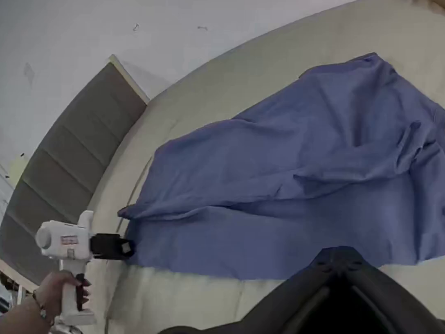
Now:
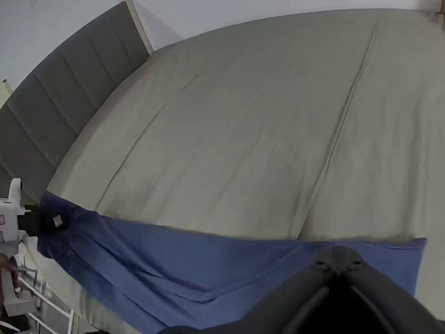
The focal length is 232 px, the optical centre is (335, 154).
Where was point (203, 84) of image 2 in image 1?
[186, 124]
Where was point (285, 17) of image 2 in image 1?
[259, 38]
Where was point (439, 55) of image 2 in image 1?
[408, 31]
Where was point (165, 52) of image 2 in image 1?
[159, 99]
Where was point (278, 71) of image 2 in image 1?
[246, 95]
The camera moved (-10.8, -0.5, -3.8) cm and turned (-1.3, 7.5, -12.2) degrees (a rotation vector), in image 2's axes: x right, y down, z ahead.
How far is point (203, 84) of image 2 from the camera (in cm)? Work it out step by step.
Match in image 1: (186, 124)
Lens distortion: too large to triangulate
Estimated depth ≈ 54.8 cm
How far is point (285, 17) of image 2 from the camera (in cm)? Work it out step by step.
Match in image 1: (259, 38)
Lens distortion: too large to triangulate
Estimated depth ≈ 86.2 cm
